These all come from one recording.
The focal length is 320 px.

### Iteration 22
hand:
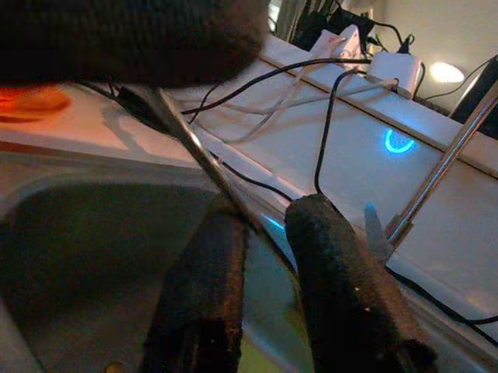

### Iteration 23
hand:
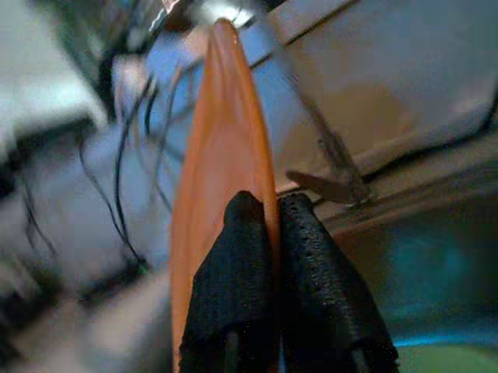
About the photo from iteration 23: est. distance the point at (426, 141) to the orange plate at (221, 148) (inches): 11.8
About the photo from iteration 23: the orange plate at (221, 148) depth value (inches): 6.8
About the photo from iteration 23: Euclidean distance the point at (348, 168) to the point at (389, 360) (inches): 11.7
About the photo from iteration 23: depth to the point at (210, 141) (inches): 7.7
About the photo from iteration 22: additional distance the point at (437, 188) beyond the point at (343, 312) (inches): 15.1
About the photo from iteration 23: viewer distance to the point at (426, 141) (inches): 14.4
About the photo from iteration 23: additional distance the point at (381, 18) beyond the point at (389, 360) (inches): 10.6
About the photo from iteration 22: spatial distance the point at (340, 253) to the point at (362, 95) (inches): 18.0
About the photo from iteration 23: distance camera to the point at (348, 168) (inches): 13.3
